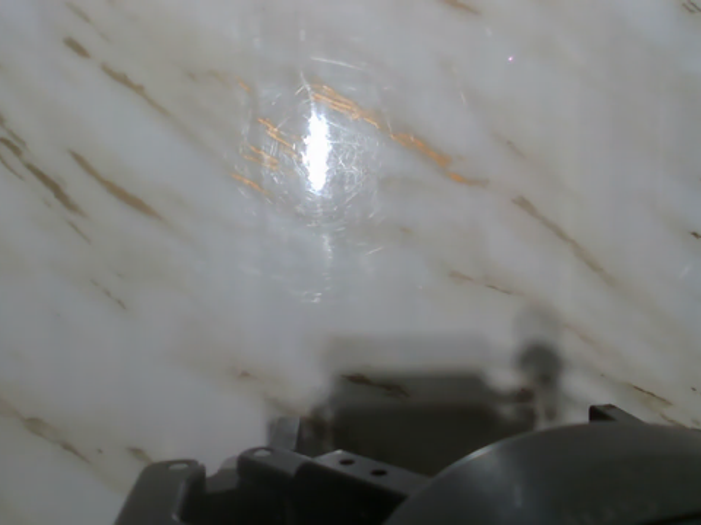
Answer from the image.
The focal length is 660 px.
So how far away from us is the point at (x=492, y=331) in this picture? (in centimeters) 43 centimeters from the camera.
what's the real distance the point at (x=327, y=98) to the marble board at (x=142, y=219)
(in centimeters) They're about 14 centimeters apart.
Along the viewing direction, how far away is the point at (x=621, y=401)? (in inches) Roughly 17 inches from the viewpoint.
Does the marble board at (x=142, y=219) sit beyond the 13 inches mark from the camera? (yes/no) Yes.
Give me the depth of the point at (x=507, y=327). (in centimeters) I'd say 43 centimeters.
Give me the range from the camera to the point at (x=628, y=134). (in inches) Maybe 17 inches.
